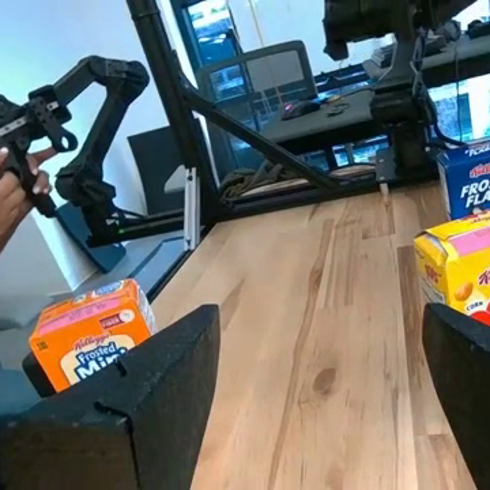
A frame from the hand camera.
vertical distance from gripper axis to the orange box at pixel (x=93, y=325) (tool frame)? -> 3.9 in down
From the wrist camera view, is the orange box at pixel (x=93, y=325) on the gripper's left side? -> Yes
Along the approach axis only, how far from the fingertips to the orange box at pixel (x=93, y=325)? -> Around 6.3 in
